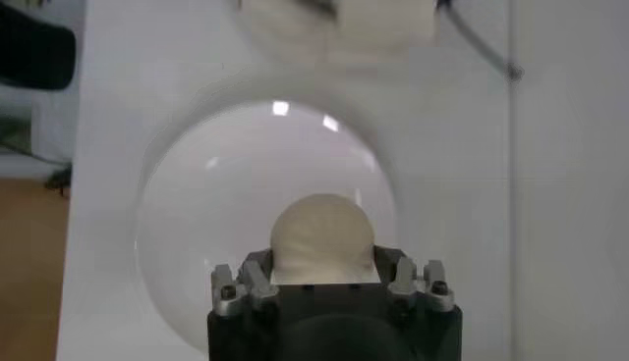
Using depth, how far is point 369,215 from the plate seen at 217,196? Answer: 19.6 cm.
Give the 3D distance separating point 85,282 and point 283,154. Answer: 27.3 cm.
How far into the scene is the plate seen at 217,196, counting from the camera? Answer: 39.9 cm.
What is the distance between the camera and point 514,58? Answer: 50.6 cm.
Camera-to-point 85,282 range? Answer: 36.5 cm.
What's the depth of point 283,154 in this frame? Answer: 41.7 cm.
